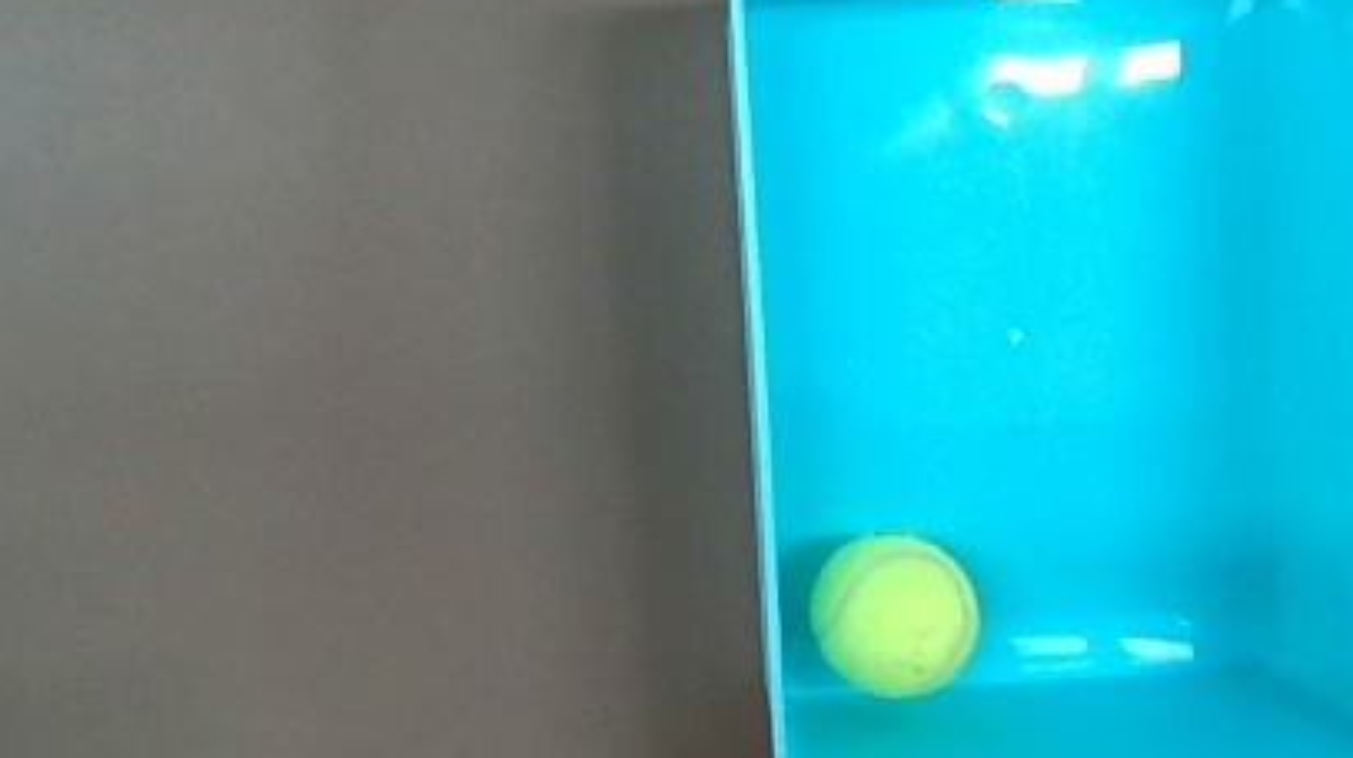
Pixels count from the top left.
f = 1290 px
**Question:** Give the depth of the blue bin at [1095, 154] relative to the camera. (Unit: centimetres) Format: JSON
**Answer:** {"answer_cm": 53.4}

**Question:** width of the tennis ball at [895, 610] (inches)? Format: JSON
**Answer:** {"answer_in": 2.4}

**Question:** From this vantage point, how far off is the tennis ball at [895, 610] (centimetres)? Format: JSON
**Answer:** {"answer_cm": 49.1}

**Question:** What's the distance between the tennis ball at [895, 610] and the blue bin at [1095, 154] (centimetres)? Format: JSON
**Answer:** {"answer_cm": 21.0}

